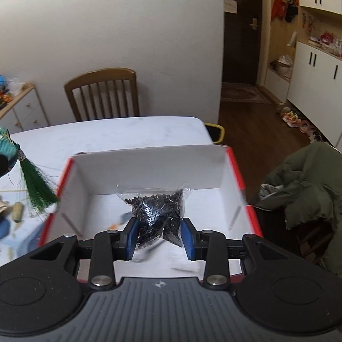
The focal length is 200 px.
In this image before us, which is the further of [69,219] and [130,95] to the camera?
[130,95]

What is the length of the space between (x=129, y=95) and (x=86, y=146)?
29.31 inches

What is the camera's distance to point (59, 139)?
555 mm

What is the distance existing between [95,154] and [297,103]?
2402mm

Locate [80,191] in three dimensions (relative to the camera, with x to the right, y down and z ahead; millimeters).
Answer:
(-170, 38, 342)

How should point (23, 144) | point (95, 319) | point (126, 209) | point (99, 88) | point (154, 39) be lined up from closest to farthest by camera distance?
point (95, 319), point (126, 209), point (23, 144), point (154, 39), point (99, 88)

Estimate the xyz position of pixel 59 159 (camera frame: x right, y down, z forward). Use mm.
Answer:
(-307, -33, 483)

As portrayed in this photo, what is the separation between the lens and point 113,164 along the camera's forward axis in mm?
340

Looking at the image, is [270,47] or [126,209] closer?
[126,209]

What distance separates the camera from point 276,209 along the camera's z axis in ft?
2.171

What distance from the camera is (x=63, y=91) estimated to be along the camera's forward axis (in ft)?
3.732

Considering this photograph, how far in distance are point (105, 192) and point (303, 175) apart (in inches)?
22.73

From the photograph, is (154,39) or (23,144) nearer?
(23,144)

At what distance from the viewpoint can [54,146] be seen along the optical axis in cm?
52.8

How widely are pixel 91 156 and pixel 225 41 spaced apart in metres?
2.769

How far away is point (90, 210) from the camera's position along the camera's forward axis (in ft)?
1.197

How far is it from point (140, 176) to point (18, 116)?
1078 mm

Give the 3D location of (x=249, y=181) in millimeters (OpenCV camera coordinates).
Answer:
(589, 79, 1401)

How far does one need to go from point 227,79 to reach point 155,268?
9.724 ft

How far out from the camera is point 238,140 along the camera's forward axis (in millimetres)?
1761

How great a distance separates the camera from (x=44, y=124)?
121.8 centimetres

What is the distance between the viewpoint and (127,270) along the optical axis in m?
0.280

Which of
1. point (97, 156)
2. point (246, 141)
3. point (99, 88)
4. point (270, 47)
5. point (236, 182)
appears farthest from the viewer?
point (270, 47)
